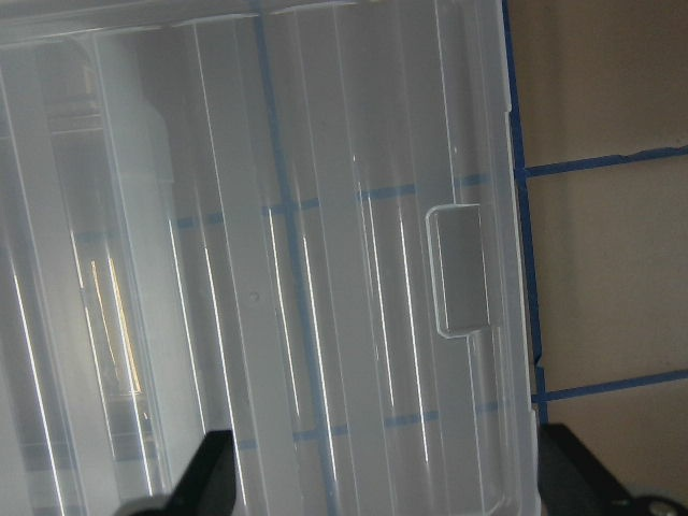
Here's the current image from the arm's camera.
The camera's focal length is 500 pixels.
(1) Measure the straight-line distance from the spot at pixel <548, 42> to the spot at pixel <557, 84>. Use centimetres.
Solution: Roughly 4.1 centimeters in a straight line.
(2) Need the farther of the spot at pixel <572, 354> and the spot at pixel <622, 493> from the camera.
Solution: The more distant is the spot at pixel <572, 354>.
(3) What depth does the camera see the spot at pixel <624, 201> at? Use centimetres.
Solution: Its depth is about 51.6 centimeters.
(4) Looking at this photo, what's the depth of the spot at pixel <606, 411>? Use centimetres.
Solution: That's 54.6 centimeters.
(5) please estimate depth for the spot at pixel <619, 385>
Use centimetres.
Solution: 54.3 centimeters or so.
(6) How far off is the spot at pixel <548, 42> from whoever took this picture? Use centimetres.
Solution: About 49.1 centimeters.
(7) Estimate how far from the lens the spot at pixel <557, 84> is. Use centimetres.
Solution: The spot at pixel <557, 84> sits about 49.7 centimeters away.
